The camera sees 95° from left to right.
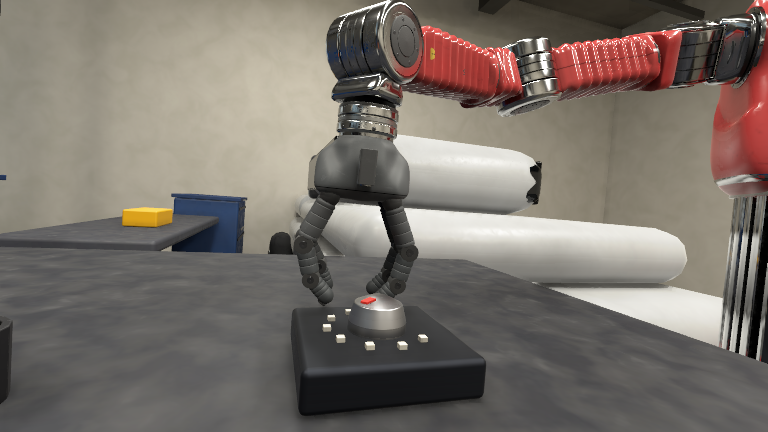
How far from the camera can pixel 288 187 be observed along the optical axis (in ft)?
15.915

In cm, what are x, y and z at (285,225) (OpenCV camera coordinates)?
(-135.4, 13.1, 486.9)

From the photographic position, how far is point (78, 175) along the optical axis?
163.59 inches

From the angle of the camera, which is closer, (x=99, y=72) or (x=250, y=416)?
(x=250, y=416)

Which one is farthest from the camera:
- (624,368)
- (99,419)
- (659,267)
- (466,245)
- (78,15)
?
(78,15)

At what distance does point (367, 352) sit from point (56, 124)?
215.52 inches

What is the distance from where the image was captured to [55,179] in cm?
409.4

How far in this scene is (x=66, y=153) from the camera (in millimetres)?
4110

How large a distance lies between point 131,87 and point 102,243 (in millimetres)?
3836

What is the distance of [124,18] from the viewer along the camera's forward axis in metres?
4.197

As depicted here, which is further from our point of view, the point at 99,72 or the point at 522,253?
the point at 99,72

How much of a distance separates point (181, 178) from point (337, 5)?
3.129 m

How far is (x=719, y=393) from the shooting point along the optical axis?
11.34 inches

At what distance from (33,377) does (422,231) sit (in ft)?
3.376

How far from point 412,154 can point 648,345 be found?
1746mm

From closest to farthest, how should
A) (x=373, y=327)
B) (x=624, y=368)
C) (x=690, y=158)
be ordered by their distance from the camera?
(x=373, y=327) < (x=624, y=368) < (x=690, y=158)

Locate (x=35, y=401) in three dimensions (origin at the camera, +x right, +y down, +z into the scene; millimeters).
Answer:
(-209, 111, 212)

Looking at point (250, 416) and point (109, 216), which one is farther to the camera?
point (109, 216)

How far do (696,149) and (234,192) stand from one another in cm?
652.5

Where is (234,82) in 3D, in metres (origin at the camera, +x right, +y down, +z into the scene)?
(-1.933, -1.726, 4.580)

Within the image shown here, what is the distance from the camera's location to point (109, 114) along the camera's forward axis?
4209 mm

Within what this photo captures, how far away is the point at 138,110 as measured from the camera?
4.291 metres

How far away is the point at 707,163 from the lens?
4.972 metres
